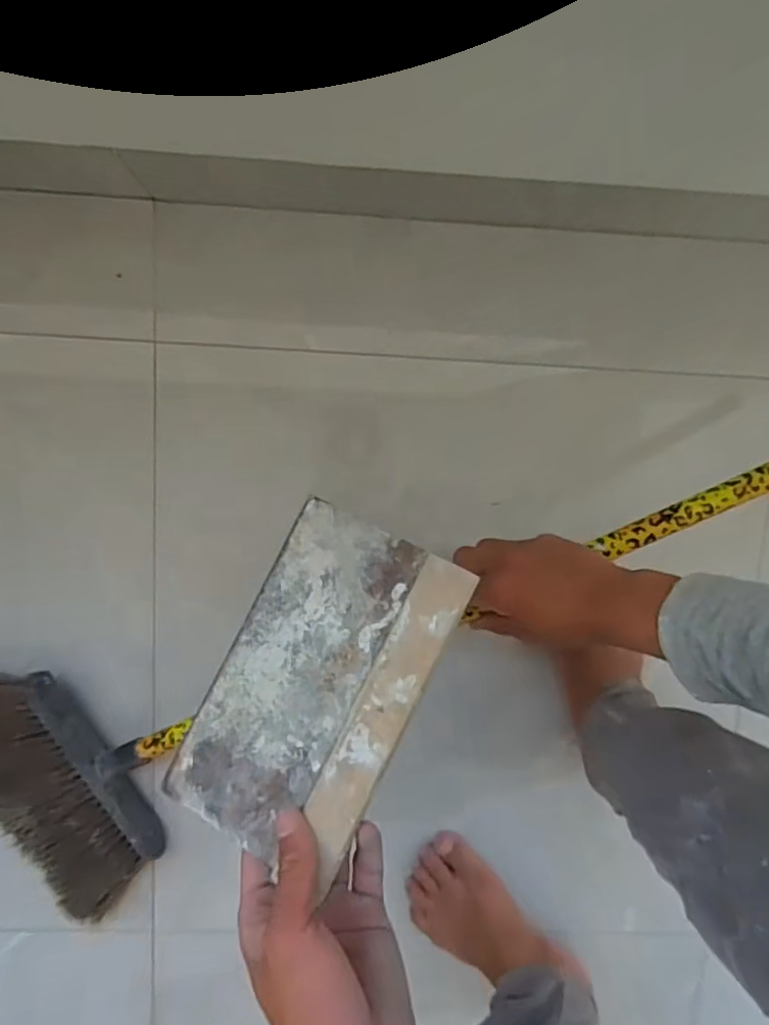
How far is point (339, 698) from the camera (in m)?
0.34
